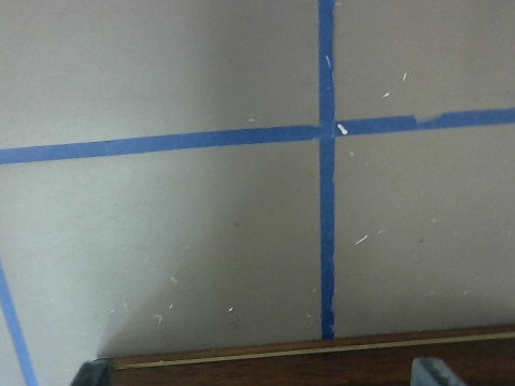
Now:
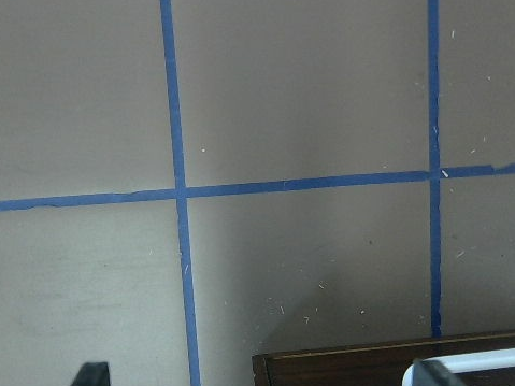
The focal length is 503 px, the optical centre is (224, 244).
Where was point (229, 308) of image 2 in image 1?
[56, 305]
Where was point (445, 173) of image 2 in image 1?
[343, 128]
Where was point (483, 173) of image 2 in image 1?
[401, 127]
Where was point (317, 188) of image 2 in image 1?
[156, 151]
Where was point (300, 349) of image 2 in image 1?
[152, 353]
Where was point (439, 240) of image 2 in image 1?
[332, 221]
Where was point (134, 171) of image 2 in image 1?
out of view
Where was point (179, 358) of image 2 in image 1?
[5, 360]
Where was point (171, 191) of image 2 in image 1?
out of view
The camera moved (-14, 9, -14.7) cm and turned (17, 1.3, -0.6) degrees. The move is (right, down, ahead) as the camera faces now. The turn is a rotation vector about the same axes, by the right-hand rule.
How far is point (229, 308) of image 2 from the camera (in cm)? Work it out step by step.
Same point in image 1: (56, 305)
Lens distortion: small
With the camera's turn undone = (56, 305) rotated by (-17, -1.3, 0.6) degrees = (27, 466)
Parallax in x = 27 − 229 = -202 px
Pixels from centre = 27 − 224 = -197 px
Depth = (focal length × move right − pixels from centre × move ahead) ÷ parallax = (503 × (-14) − (-197) × (-14.7)) ÷ (-202) = (-7042 − 2895.9) ÷ (-202) = -9937.9 ÷ (-202) = 49.2 cm
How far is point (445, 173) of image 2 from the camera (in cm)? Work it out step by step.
Same point in image 1: (343, 128)
Lens distortion: small
With the camera's turn undone = (343, 128) rotated by (-17, -1.3, 0.6) degrees = (329, 281)
Parallax in x = 329 − 445 = -116 px
Pixels from centre = 329 − 224 = 105 px
Depth = (focal length × move right − pixels from centre × move ahead) ÷ parallax = (503 × (-14) − 105 × (-14.7)) ÷ (-116) = (-7042 − (-1543.5)) ÷ (-116) = -5498.5 ÷ (-116) = 47.4 cm
